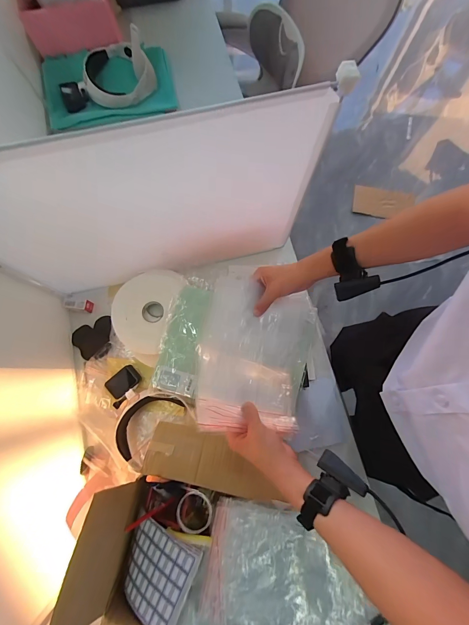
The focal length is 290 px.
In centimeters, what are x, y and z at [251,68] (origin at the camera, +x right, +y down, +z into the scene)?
(9.3, -135.9, 163.7)

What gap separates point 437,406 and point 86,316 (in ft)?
2.392

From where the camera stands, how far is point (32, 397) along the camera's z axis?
21.47 inches

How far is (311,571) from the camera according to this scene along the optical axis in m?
0.489

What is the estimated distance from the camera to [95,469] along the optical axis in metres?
0.617

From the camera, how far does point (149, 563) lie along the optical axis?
49.2 cm

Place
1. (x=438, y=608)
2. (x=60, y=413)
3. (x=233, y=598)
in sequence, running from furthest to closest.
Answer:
1. (x=60, y=413)
2. (x=233, y=598)
3. (x=438, y=608)

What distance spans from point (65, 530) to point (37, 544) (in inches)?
2.16

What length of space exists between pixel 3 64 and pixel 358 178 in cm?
159.3

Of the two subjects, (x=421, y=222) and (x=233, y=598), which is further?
(x=233, y=598)

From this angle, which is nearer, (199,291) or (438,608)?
(438,608)

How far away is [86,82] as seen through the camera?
84.3 cm

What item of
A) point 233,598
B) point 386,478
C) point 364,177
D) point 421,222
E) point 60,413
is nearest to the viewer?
point 421,222

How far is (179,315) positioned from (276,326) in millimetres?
226

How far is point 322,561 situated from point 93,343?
63.9 centimetres

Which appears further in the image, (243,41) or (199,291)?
(243,41)

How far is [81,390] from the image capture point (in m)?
0.696

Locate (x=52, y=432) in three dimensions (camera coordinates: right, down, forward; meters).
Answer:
(-0.358, 0.235, 0.579)

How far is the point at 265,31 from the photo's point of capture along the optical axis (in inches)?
38.94

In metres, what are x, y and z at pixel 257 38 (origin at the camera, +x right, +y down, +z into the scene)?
(0.081, -0.955, 1.022)

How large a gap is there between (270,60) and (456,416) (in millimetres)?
1303

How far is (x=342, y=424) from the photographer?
69.0 cm

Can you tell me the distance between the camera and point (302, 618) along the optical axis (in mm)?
479
